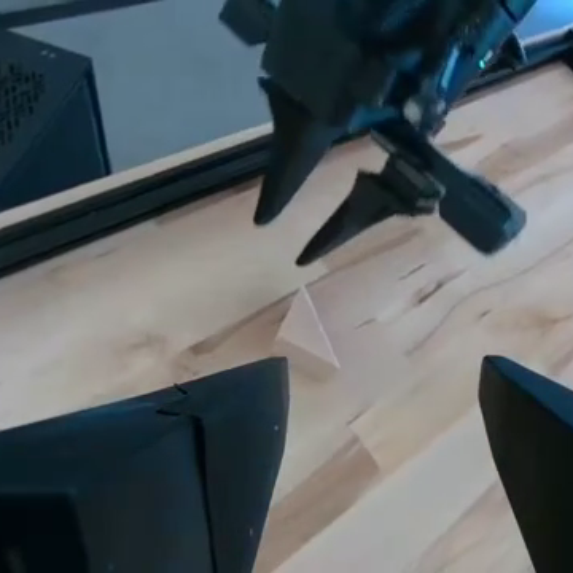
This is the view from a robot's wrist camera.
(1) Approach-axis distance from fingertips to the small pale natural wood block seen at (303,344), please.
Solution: Around 7.1 in.
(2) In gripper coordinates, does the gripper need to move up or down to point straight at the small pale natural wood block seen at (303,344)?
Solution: Down.
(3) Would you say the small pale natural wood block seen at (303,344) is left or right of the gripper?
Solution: Left.
